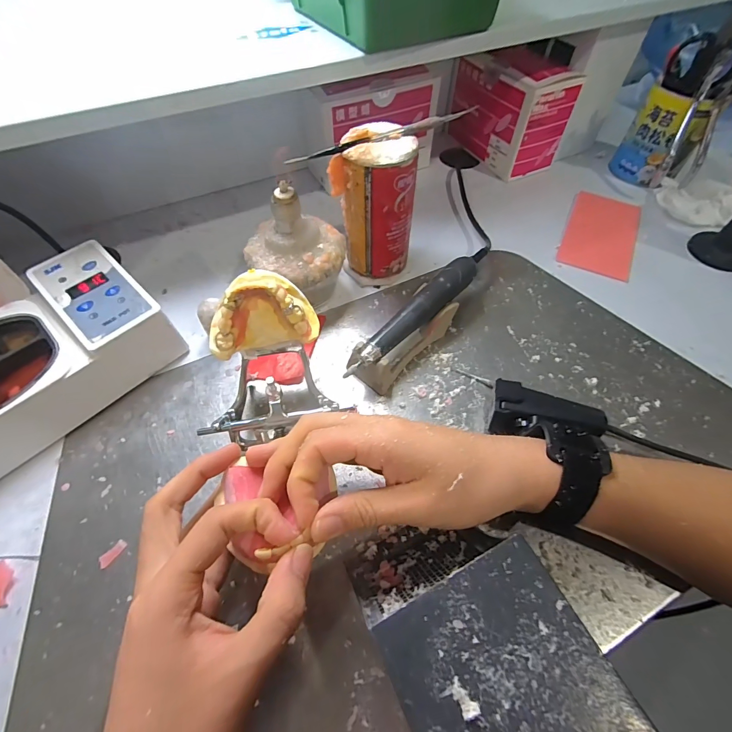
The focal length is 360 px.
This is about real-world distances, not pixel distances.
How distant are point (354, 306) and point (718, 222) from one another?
1.458 ft

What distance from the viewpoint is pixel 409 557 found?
23.0cm

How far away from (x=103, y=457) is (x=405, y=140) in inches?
13.70

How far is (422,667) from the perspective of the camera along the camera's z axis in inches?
5.72

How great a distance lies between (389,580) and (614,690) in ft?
0.370

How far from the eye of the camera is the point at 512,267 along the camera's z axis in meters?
0.401

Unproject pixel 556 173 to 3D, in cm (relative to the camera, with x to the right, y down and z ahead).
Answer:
(26.5, -26.6, 49.9)

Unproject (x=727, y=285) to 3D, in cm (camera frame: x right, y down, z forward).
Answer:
(38.4, -8.5, 38.2)

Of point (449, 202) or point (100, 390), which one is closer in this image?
point (100, 390)

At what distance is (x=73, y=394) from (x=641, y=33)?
2.334ft

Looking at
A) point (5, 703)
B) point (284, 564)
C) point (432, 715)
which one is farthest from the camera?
point (5, 703)

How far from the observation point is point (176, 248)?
16.75 inches

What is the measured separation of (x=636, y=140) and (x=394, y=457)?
0.545 metres

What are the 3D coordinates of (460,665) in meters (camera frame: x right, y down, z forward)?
(0.038, 0.121, 0.145)

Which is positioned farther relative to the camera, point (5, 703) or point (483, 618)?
point (5, 703)

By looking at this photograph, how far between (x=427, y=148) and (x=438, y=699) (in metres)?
0.560

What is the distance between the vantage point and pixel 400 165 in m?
0.282

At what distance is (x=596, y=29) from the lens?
404 millimetres

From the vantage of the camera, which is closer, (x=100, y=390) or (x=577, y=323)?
(x=100, y=390)

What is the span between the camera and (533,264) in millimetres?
402

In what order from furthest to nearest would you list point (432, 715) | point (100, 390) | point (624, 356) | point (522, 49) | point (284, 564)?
point (522, 49) → point (624, 356) → point (100, 390) → point (284, 564) → point (432, 715)

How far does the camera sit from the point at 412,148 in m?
0.283

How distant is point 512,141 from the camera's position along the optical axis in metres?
0.456
